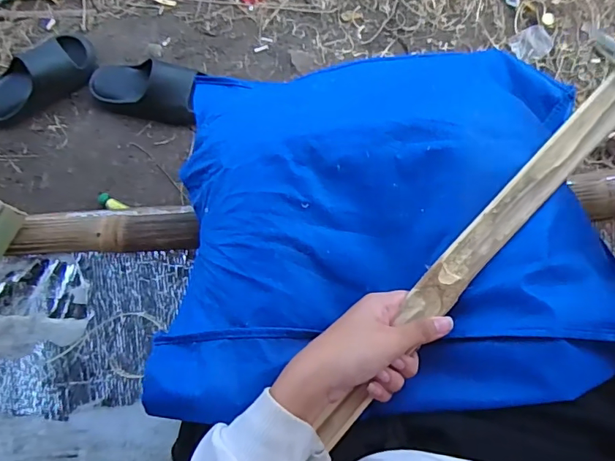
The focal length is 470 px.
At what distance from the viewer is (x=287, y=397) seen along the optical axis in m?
0.34

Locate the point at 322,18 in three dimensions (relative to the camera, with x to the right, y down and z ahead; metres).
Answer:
(0.035, -0.499, 1.135)

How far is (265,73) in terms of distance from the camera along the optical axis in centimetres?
110.0

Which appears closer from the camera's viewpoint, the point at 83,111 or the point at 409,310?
the point at 409,310

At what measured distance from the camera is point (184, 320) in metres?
0.41

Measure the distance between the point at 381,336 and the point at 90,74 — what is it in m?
1.02

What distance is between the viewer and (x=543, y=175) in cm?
38.6

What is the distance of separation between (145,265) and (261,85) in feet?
0.79

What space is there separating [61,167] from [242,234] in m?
0.86

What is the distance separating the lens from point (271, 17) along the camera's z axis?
1.14 m

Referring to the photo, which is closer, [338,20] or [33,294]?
[33,294]

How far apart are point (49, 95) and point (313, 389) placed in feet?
3.48

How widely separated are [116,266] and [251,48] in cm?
75.6

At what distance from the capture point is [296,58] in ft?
3.63

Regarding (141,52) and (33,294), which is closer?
(33,294)

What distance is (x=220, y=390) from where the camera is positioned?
37.2 cm

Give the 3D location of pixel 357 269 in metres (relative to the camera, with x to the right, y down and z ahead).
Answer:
(0.044, 0.034, 0.408)

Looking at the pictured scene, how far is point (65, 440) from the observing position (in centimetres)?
53.8

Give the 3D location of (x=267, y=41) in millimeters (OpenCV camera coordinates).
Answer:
(-93, -442, 1126)

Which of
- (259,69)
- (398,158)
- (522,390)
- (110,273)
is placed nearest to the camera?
(522,390)

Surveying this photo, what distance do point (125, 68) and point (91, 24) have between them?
172 millimetres

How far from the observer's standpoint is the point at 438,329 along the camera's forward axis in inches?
14.44

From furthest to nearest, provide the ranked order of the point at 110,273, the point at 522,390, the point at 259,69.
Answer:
1. the point at 259,69
2. the point at 110,273
3. the point at 522,390
